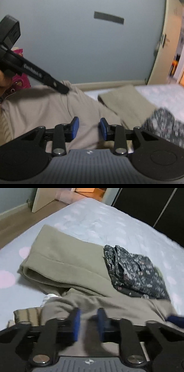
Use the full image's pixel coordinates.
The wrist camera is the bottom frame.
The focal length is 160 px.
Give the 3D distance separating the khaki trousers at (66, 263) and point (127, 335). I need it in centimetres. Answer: 38.0 cm
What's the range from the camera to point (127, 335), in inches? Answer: 3.2 in
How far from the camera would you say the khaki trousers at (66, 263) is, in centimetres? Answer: 44.2 cm
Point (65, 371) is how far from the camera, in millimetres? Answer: 55 mm
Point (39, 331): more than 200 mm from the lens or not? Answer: no
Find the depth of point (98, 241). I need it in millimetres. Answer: 792 mm
